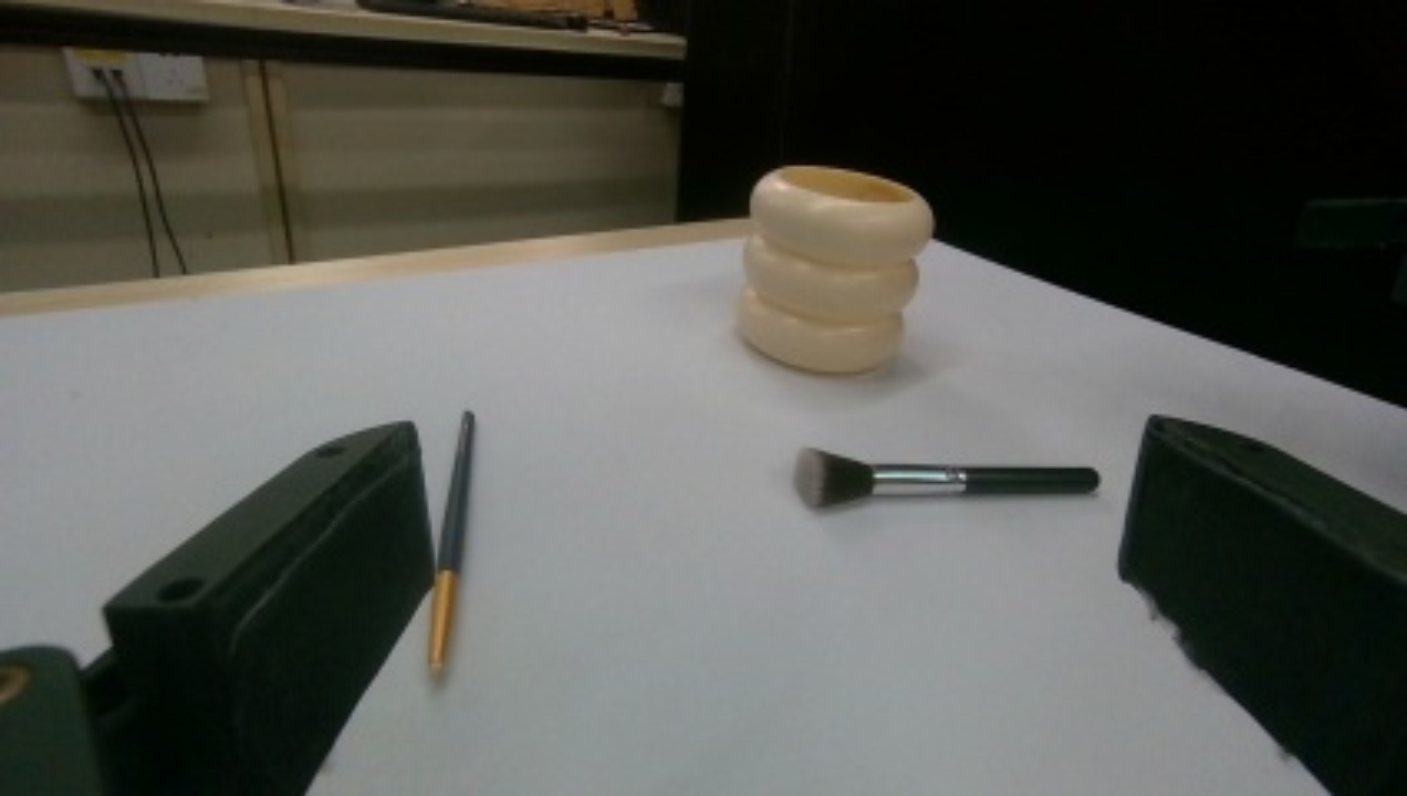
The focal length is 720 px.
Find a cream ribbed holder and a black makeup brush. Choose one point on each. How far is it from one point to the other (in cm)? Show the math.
Cream ribbed holder: pixel (841, 223), depth ≈ 36.4 cm
Black makeup brush: pixel (837, 479), depth ≈ 29.6 cm
Difference across the image ≈ 12.3 cm
Depth difference = 36.4 - 29.6 = 6.8 cm
Distance = sqrt(difference across the image^2 + depth difference^2) = sqrt(12.3^2 + 6.8^2) = 14.1 cm
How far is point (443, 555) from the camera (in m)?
0.24
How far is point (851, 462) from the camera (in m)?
0.30
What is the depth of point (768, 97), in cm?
131.9
